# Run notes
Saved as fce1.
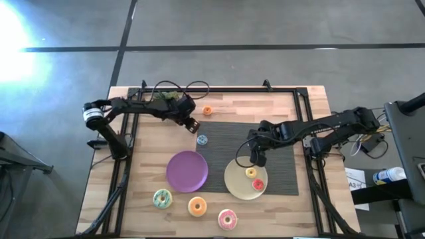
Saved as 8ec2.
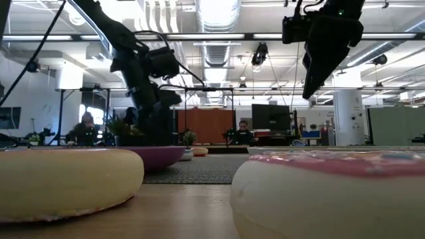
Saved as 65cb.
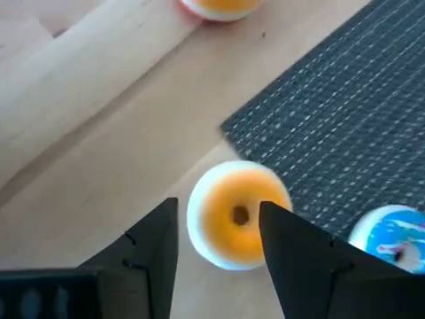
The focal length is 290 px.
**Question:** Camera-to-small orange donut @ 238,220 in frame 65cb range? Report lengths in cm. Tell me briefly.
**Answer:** 13.4 cm.

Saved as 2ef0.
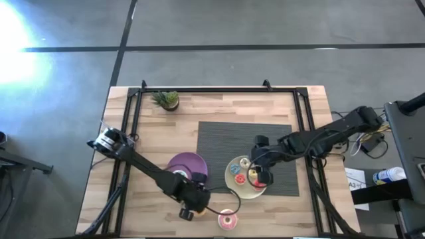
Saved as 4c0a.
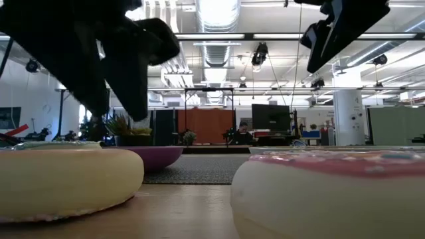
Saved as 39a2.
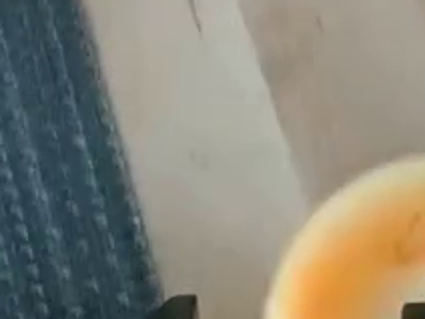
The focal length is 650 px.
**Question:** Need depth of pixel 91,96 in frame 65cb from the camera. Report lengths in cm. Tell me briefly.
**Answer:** About 13.7 cm from the camera.

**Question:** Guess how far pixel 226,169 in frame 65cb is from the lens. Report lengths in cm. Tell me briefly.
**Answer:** Roughly 13.5 cm.

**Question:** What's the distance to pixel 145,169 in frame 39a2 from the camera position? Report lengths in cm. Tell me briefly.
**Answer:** The camera is 17.8 cm from pixel 145,169 in frame 39a2.

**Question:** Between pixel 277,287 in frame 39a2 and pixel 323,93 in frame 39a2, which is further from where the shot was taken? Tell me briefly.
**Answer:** Pixel 323,93 in frame 39a2 is more distant.

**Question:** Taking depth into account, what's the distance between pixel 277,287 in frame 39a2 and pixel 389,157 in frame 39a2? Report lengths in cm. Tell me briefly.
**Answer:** That's roughly 5.1 cm.

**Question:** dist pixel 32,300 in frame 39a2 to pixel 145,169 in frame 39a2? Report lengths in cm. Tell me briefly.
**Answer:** Roughly 4.6 cm in a straight line.

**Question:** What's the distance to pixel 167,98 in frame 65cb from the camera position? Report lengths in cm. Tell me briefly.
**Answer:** Looks like 14.5 cm.

